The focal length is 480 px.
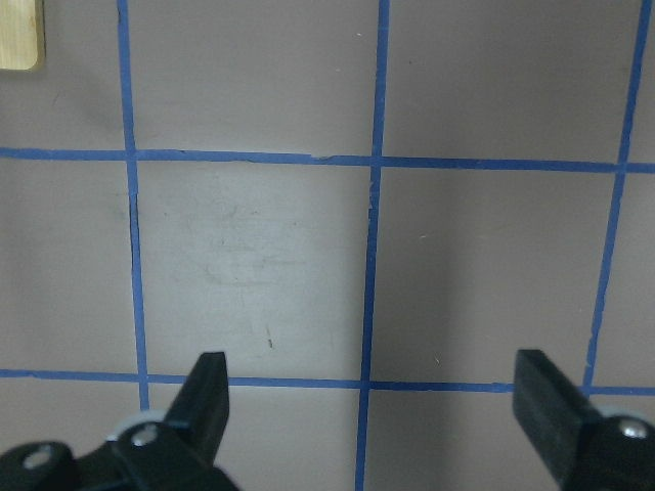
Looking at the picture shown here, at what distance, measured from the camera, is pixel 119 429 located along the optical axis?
0.53m

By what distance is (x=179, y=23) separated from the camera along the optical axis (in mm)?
439

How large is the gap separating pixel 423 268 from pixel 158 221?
0.27 meters

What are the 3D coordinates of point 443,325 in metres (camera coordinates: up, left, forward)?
(-0.086, -0.113, 0.502)

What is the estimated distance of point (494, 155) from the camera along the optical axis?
464 millimetres

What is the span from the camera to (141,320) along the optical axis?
1.644 feet

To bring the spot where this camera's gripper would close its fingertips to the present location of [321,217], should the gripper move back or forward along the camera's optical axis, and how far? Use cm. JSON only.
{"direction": "forward", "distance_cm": 31.8}

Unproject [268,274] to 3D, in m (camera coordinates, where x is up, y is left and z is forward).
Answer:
(-0.031, 0.069, 0.490)

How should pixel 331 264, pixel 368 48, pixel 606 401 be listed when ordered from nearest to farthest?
pixel 368 48
pixel 331 264
pixel 606 401

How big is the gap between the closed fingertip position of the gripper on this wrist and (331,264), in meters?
0.33

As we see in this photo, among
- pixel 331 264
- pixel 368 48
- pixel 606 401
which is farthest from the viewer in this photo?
pixel 606 401

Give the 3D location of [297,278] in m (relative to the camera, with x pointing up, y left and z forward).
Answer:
(-0.036, 0.039, 0.491)

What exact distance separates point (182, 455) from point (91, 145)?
446 millimetres

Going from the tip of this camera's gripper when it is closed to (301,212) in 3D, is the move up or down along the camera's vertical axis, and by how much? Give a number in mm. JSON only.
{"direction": "up", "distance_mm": 70}

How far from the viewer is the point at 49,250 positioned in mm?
485

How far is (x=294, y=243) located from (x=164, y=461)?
15.58 inches

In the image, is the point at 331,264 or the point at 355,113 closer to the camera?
the point at 355,113

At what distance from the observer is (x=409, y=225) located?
47.9 cm

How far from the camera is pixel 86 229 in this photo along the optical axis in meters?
0.48

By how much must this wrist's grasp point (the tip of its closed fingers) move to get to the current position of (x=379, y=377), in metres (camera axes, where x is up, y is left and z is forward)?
(-0.106, -0.035, 0.355)

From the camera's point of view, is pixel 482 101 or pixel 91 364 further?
pixel 91 364

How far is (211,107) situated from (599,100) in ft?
1.21

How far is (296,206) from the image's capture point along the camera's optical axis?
0.47m

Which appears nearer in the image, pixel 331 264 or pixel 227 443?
pixel 331 264

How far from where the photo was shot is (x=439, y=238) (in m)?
0.48

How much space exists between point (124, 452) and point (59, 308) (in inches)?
18.69

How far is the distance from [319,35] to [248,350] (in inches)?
12.69
